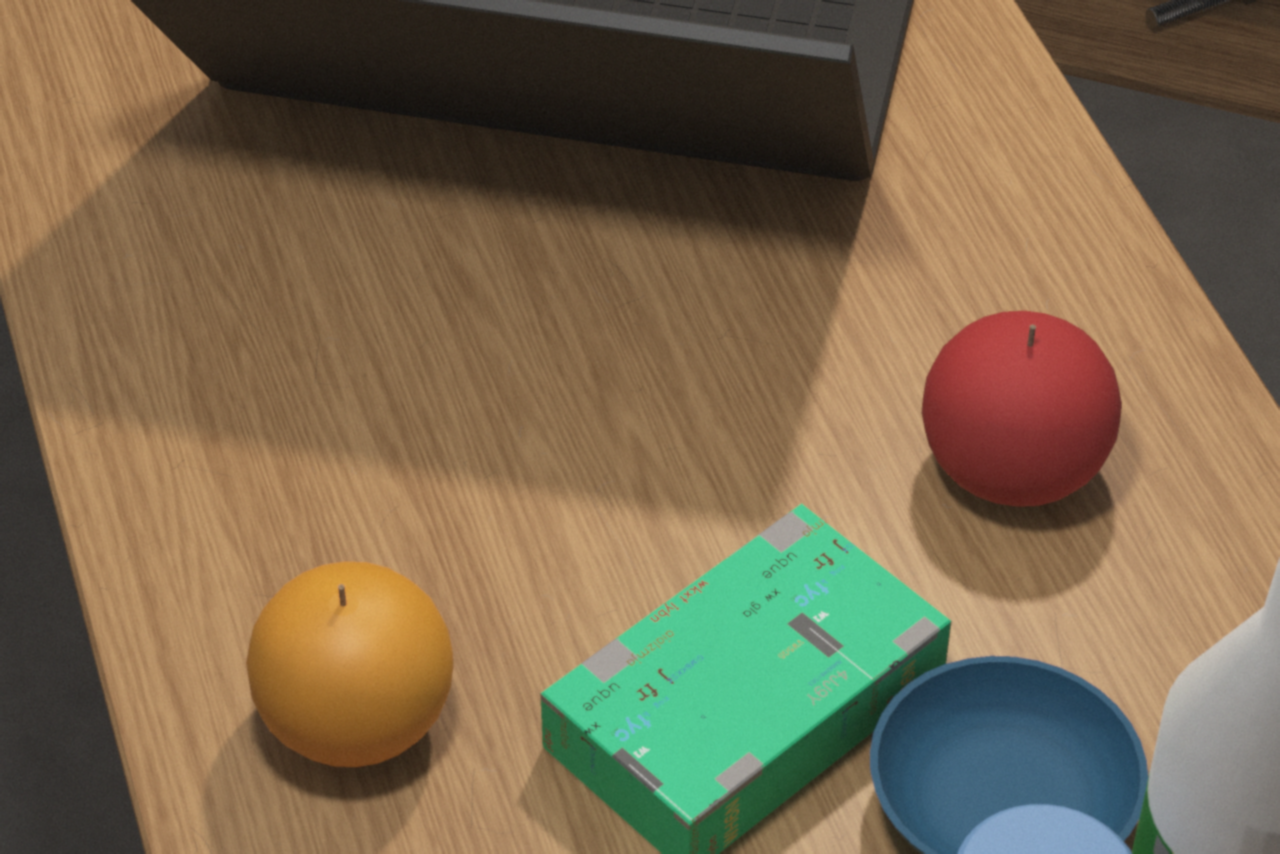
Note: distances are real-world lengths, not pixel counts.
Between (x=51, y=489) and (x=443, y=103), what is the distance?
0.867 ft

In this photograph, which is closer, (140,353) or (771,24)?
(140,353)

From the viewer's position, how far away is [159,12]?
1276 millimetres

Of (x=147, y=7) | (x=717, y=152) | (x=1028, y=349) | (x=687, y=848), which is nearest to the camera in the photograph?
(x=687, y=848)

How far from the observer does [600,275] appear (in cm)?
131.4

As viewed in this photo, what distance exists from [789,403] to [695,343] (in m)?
0.054

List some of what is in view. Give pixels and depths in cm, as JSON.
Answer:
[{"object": "bowl", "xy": [1002, 750], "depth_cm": 113.3}]

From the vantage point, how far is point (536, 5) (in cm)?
117.5

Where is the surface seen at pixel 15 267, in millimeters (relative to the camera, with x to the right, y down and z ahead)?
(-280, -71, 1317)

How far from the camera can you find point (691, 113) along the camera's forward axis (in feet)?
4.221

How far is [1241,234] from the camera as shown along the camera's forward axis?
2537 mm

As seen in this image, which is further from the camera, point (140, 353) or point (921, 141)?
point (921, 141)

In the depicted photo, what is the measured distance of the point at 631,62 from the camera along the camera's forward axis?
1216 mm

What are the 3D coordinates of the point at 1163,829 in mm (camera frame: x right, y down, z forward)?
(165, 127, 928)

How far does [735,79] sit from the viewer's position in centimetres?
121.4

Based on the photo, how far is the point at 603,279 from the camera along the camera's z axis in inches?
51.66

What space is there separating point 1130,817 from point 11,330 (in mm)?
536

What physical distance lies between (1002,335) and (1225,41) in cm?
158.6
